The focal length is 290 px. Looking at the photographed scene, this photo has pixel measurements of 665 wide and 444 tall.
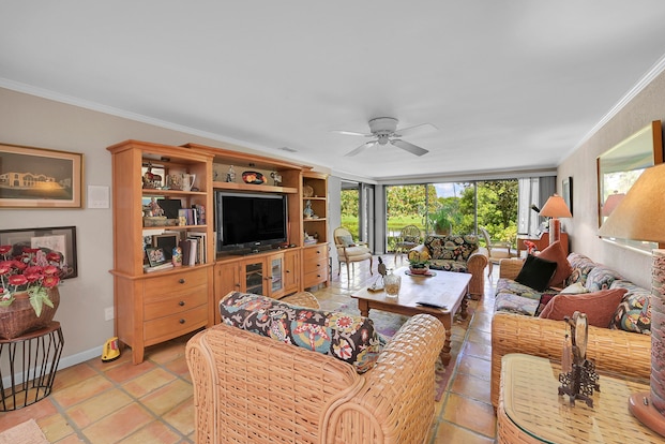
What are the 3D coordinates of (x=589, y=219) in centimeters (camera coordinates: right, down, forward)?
(306, -3, 339)

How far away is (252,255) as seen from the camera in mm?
3553

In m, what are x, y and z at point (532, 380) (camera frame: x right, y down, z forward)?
(0.91, 0.72, 1.30)

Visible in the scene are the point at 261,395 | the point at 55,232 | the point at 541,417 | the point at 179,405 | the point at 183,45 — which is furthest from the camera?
the point at 55,232

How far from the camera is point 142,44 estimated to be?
166 cm

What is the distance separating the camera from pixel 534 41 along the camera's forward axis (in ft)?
5.34

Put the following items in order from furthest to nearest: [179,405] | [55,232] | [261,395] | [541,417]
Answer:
[55,232]
[179,405]
[261,395]
[541,417]

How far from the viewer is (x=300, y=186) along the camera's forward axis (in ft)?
14.2

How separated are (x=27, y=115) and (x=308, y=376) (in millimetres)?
2873

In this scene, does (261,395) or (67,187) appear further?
(67,187)

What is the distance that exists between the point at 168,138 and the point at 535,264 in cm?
423

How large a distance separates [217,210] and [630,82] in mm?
3867

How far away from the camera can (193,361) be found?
152cm

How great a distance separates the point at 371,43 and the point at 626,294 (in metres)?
2.11

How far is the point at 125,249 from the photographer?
8.41 feet

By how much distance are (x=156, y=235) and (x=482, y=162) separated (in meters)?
5.61

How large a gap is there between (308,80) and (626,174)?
8.69 ft

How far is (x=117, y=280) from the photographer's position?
266cm

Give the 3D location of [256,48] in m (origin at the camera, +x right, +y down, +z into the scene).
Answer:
(-0.45, -1.03, 1.71)

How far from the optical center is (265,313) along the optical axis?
1392 millimetres

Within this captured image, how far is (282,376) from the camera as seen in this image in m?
1.22

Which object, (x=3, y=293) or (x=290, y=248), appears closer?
(x=3, y=293)

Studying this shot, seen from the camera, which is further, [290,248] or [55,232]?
[290,248]
